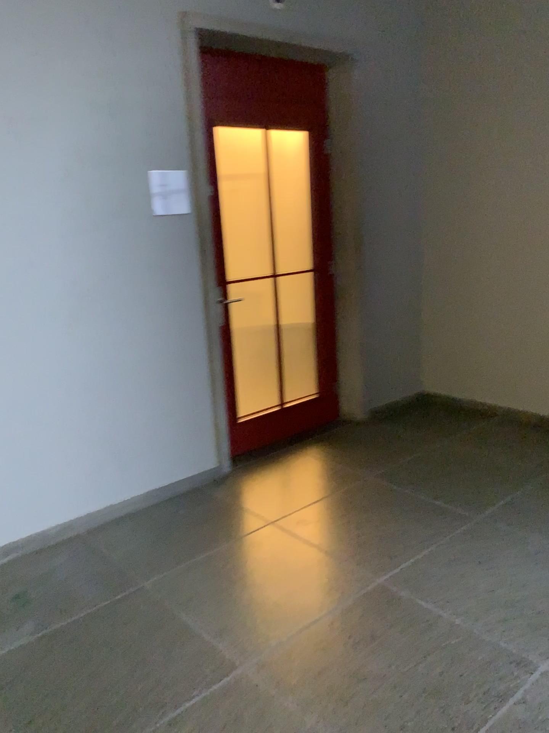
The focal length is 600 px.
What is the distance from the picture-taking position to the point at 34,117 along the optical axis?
2615mm

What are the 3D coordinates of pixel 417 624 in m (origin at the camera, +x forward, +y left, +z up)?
(2.16, -0.52, -0.95)

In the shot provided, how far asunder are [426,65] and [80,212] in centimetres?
276

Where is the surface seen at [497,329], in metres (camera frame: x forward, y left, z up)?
(4.12, -1.53, 0.20)

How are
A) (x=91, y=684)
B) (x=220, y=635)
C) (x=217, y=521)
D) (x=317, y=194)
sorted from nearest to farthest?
(x=91, y=684) < (x=220, y=635) < (x=217, y=521) < (x=317, y=194)

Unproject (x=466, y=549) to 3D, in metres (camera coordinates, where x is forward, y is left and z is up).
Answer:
(2.61, -0.83, -0.82)

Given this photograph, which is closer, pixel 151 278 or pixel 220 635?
pixel 220 635

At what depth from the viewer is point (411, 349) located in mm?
4641

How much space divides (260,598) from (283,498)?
0.88m

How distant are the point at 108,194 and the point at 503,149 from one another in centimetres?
252

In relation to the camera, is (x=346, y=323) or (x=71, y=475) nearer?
(x=71, y=475)

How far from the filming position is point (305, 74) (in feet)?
12.6

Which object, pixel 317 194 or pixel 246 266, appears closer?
pixel 246 266

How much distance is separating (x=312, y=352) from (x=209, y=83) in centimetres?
183

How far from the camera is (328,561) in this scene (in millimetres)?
2594

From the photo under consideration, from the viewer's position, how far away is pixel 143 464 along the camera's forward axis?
10.5ft

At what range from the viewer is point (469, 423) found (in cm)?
415

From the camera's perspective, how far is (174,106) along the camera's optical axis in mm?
3059

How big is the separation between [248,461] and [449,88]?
111 inches

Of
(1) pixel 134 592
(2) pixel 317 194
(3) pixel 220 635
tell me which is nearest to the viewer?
(3) pixel 220 635

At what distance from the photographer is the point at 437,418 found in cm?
430

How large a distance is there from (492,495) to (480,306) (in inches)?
61.9

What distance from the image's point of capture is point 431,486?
3.24 meters
